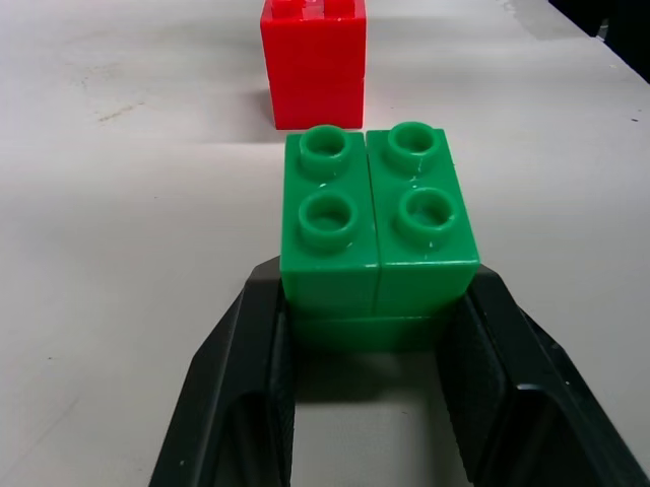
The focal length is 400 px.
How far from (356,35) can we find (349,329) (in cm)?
8.8

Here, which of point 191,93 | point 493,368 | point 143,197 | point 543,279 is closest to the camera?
point 493,368

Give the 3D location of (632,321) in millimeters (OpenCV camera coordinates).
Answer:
(68, 17, 87)

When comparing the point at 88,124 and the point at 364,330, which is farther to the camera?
the point at 88,124

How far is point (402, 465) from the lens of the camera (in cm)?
7.2

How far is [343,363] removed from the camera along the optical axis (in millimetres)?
83

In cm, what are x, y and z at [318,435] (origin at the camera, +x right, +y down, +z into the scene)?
(-0.2, 3.6, 7.5)

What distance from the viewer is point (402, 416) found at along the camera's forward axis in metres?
0.077

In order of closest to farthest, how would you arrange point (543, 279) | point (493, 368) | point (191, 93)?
1. point (493, 368)
2. point (543, 279)
3. point (191, 93)

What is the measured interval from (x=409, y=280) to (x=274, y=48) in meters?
0.090

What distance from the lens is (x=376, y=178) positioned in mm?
77

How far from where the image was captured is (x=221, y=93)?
153 millimetres

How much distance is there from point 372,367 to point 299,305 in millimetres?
21

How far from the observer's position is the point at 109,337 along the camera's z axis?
90 millimetres

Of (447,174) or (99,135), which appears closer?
(447,174)

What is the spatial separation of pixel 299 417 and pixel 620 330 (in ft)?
0.231

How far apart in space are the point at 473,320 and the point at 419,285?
0.012 metres

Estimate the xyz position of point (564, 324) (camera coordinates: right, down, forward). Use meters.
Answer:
(0.049, 0.017, 0.082)

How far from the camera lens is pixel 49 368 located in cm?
8.6

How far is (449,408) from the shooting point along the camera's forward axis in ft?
0.252

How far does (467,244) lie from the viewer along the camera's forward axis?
0.068 metres

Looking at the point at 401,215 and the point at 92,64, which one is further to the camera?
the point at 92,64

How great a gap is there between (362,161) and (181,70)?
0.123 metres
